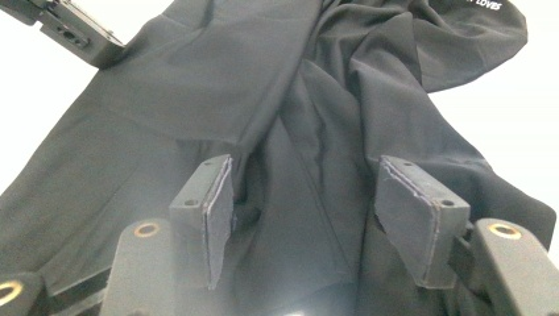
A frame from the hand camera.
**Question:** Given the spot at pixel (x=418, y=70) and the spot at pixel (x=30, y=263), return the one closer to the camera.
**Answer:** spot at pixel (x=30, y=263)

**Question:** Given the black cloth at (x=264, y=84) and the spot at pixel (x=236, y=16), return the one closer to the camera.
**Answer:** black cloth at (x=264, y=84)

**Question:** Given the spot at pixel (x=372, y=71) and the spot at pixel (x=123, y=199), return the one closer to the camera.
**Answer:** spot at pixel (x=123, y=199)

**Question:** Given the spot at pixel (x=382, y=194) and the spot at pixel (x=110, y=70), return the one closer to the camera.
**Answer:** spot at pixel (x=382, y=194)

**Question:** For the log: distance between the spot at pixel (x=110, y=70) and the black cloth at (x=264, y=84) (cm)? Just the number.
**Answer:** 11

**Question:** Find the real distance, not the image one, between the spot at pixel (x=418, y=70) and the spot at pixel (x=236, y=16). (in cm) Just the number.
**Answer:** 15

